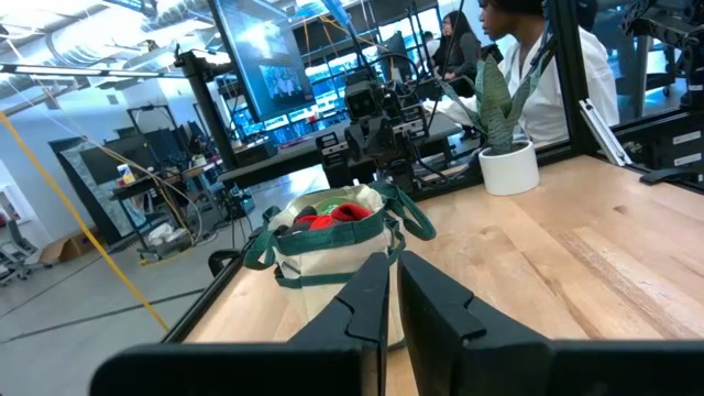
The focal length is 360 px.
The remaining forward travel before the fingers are even with the bag at x=319, y=256 is 18.7 centimeters.
